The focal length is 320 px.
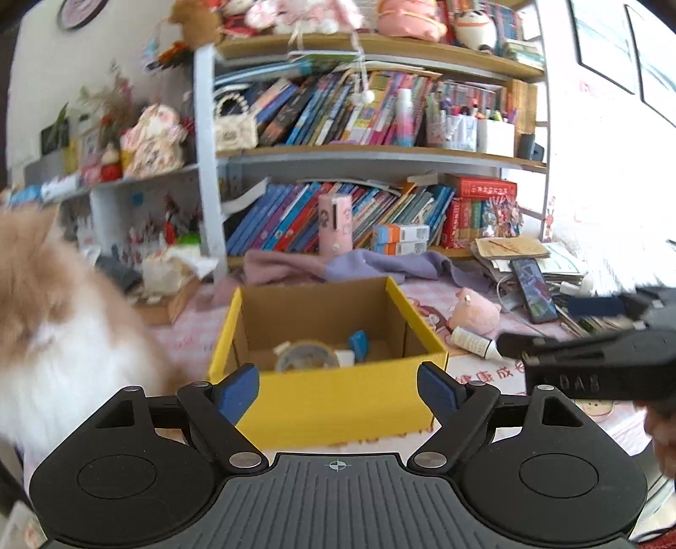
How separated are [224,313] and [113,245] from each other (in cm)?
54.9

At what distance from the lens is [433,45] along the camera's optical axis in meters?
0.580

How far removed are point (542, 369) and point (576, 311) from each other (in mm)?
112

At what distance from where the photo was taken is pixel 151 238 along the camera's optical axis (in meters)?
0.844

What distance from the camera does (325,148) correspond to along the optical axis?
0.695m

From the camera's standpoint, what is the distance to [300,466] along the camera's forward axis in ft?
0.189

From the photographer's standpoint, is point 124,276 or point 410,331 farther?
point 124,276

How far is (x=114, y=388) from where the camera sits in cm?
26.6

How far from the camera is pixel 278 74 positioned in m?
0.622

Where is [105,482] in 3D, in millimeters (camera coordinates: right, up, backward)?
(-48, -39, -42)

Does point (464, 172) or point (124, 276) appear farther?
point (464, 172)

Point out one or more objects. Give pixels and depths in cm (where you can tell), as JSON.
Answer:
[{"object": "full bookshelf", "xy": [358, 147], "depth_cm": 69.8}, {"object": "fluffy orange-and-white cat", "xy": [47, 320]}, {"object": "yellow cardboard box", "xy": [338, 397], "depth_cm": 29.7}, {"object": "tape roll", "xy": [304, 356], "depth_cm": 38.6}, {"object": "purple cloth", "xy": [358, 264], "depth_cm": 70.4}, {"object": "white tube", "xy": [473, 341], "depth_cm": 47.0}]

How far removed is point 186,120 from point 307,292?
593mm

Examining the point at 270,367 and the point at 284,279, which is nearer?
the point at 270,367

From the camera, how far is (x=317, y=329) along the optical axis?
1.643 ft

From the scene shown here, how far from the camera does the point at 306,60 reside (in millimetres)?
582

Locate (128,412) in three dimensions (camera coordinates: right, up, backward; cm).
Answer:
(-6.5, -3.7, -7.6)

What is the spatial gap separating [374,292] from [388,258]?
0.266 metres
